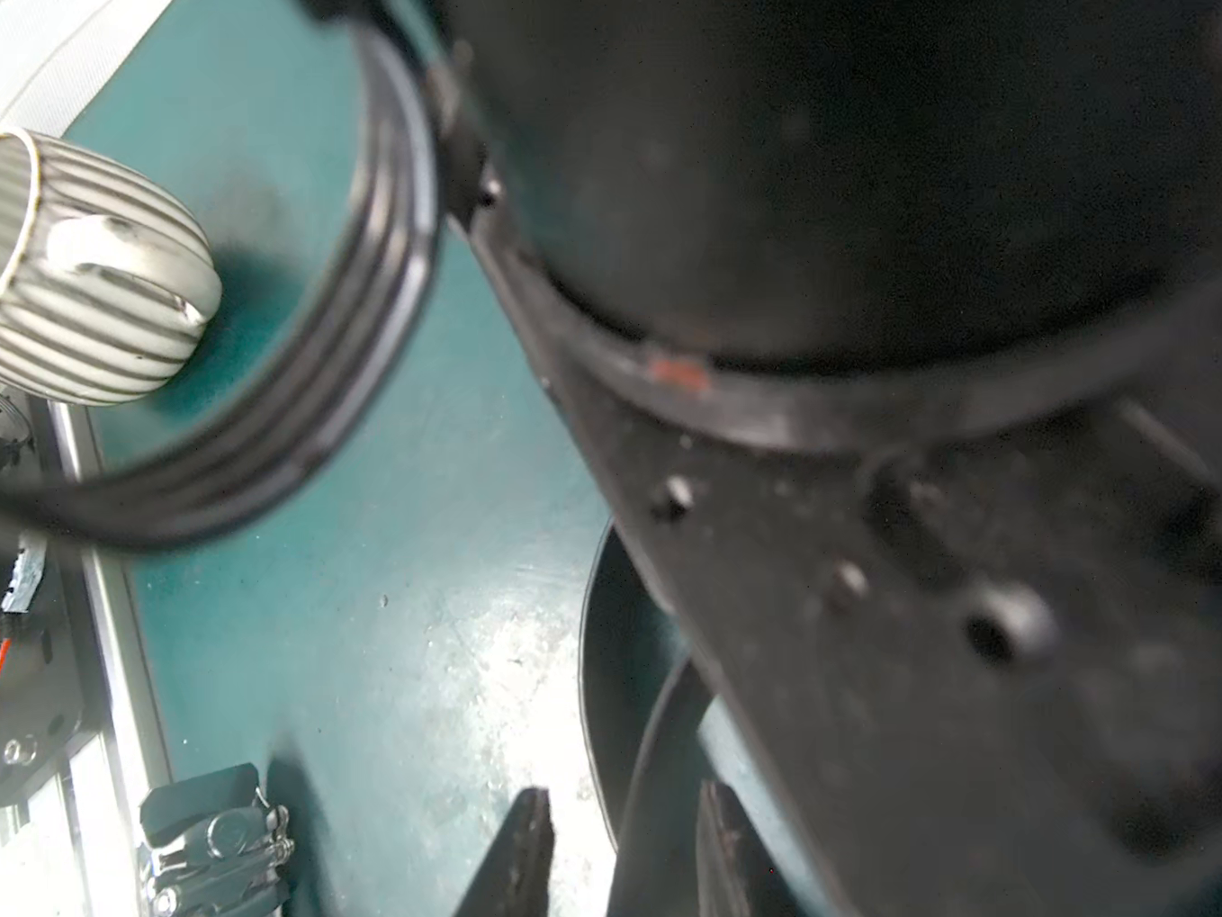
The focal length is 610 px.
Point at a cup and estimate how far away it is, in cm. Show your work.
Position in the image: (65, 260)
Edges: (18, 387), (113, 160)
Size in the image = sqrt((113 - 18)^2 + (387 - 160)^2) = 246 px
Physical size: about 9.7 cm
Depth = focal length * physical size / size in the image = 610 * 9.7 / 246 = 24.1 cm
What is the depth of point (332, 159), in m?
0.29
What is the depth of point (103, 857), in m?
0.24
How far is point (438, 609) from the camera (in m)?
0.22
